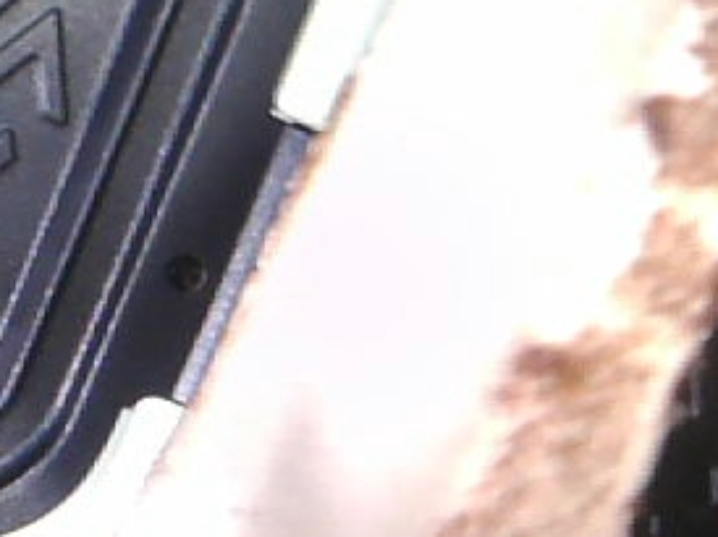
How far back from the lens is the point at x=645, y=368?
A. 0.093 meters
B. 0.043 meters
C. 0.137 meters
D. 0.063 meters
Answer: A.
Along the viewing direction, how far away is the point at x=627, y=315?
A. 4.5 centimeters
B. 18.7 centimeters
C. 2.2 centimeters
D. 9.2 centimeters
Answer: D.
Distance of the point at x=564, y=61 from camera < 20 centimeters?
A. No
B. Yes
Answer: B.
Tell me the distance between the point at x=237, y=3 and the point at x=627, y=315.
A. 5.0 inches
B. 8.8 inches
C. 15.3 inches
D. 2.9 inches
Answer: A.
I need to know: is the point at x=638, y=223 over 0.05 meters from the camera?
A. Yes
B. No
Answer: A.
